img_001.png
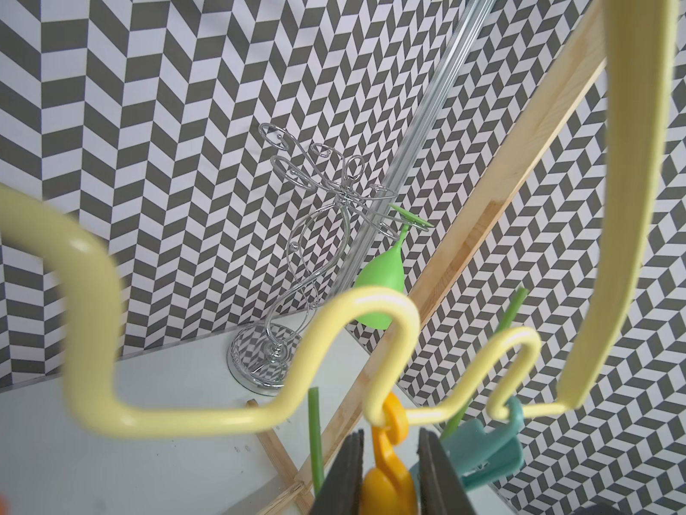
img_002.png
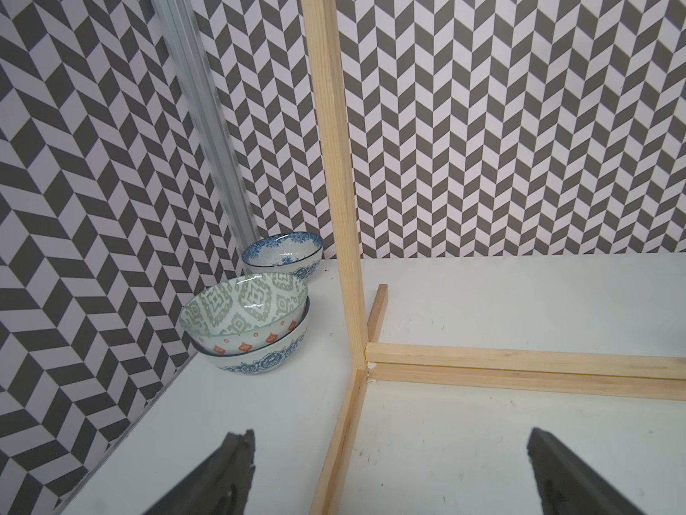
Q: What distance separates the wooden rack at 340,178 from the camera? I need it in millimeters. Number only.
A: 209
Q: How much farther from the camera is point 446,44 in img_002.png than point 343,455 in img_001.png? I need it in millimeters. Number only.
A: 308
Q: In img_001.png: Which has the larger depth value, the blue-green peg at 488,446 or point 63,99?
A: point 63,99
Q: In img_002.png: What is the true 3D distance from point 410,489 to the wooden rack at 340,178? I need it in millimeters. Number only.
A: 222
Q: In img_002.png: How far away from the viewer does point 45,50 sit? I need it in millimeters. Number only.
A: 304
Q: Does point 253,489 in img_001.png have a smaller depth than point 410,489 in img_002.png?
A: no
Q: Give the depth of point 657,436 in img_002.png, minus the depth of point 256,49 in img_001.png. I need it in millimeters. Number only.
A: -139
